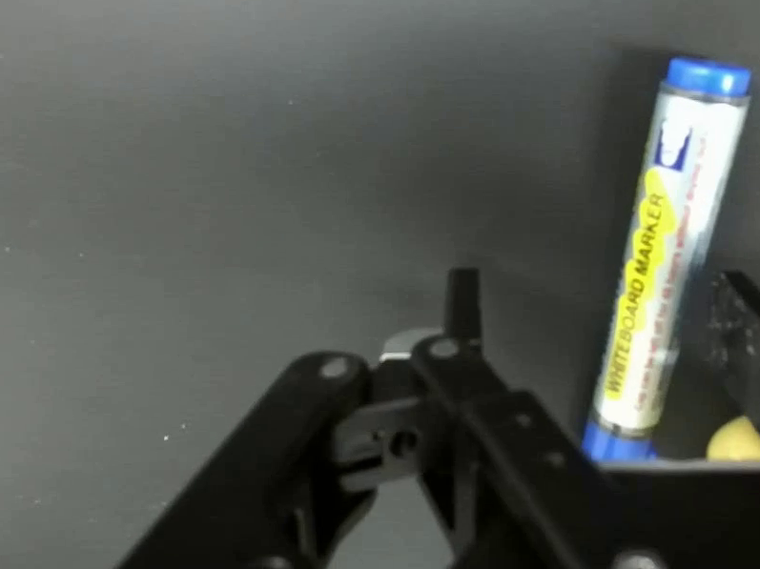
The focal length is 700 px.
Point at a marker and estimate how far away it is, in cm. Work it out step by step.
Position in the image: (704, 89)
Opposite edges: (626, 252), (697, 271)
Apparent span = √((697 − 626)² + (271 − 252)²) = 73 px
Actual span ≈ 1.6 cm
Depth = focal length × actual span / apparent span = 700 × 1.6 / 73 = 15.3 cm
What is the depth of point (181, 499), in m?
0.088
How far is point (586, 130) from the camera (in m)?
0.167
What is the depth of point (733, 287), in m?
0.153
